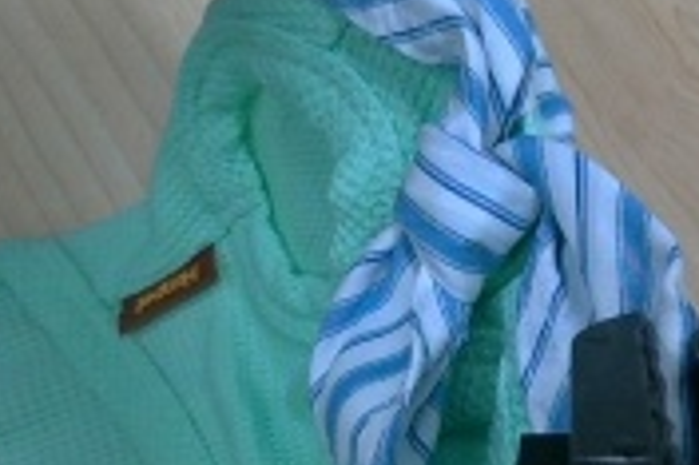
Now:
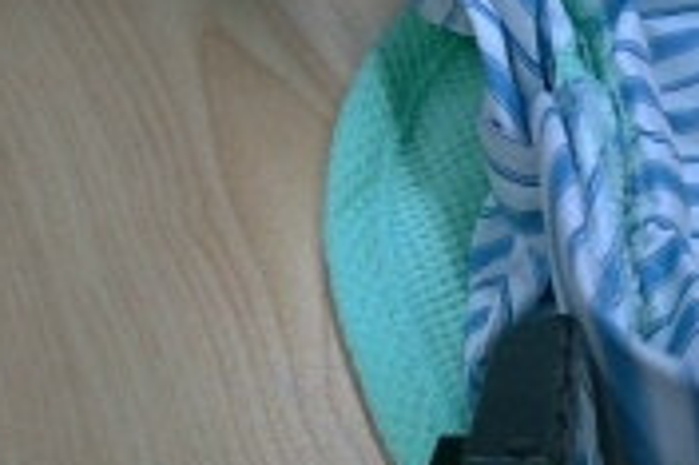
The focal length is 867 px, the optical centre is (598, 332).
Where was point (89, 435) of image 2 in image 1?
out of view
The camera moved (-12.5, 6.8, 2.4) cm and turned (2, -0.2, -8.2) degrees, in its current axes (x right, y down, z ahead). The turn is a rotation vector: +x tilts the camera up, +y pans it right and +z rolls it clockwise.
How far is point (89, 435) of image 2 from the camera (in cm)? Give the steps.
Same point in image 1: out of view, so can't triangulate
Depth by eye ≈ 13.5 cm
